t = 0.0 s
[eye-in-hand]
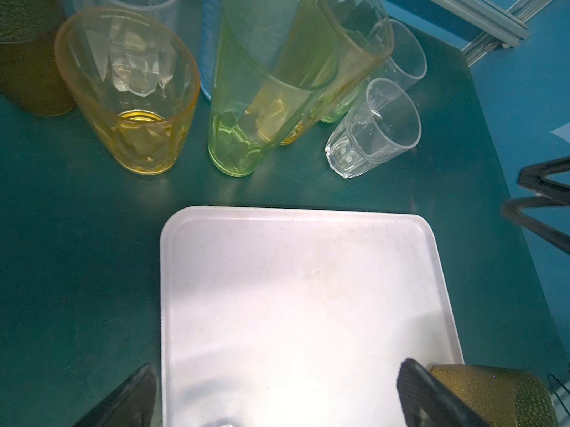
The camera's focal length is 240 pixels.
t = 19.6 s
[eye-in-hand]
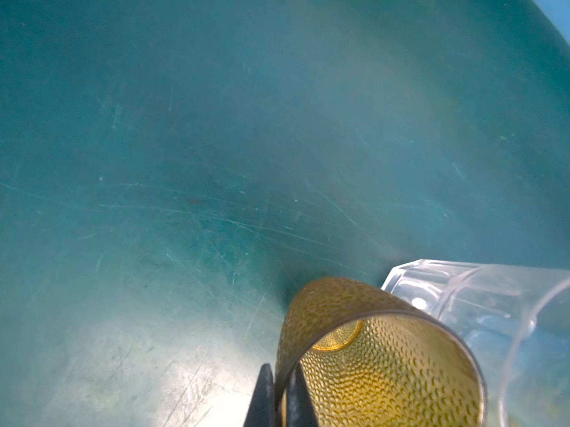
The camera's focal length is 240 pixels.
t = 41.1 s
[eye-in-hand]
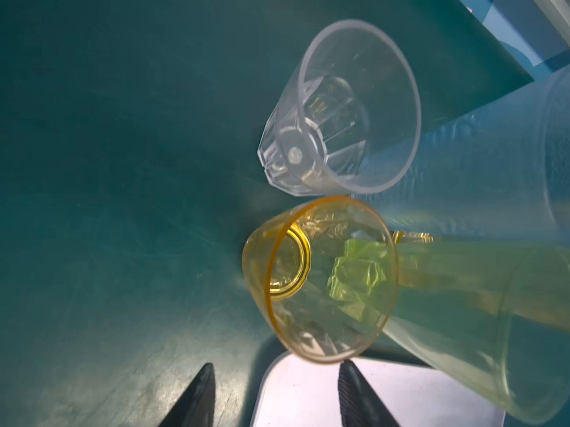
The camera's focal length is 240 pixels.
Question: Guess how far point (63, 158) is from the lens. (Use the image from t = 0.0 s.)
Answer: 20.3 cm

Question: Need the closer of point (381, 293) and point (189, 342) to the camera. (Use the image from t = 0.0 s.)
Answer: point (189, 342)

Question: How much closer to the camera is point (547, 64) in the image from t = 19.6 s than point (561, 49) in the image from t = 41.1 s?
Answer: 13.1 cm

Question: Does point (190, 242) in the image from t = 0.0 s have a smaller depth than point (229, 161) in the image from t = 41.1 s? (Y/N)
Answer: N

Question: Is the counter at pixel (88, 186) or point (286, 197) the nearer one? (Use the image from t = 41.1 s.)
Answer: the counter at pixel (88, 186)

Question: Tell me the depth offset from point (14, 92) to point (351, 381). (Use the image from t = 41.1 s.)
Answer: -6.3 cm

